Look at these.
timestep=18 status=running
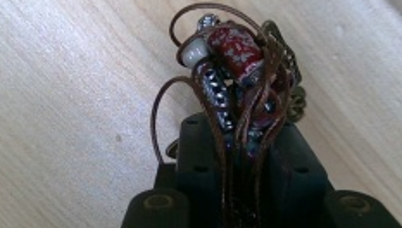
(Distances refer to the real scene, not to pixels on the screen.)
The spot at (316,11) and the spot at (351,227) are 77 mm apart.
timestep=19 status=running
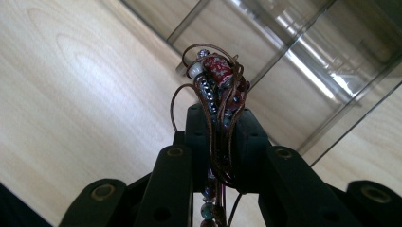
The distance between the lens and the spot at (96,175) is 187 mm.
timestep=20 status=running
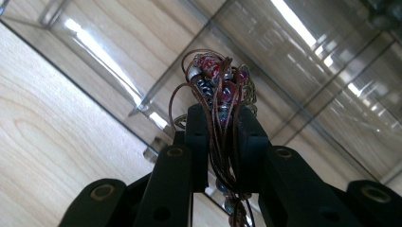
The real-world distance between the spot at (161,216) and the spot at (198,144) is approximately 31 mm.
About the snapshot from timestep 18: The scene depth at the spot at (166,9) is 122 mm.
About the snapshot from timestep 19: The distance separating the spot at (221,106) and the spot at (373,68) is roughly 164 mm.
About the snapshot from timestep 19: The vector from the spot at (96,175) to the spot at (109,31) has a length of 128 mm.
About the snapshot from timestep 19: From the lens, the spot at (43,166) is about 186 mm away.
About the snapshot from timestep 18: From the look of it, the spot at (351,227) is 64 mm from the camera.
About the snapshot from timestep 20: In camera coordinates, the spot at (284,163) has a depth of 66 mm.
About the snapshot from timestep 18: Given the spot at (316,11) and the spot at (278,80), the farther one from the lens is the spot at (316,11).
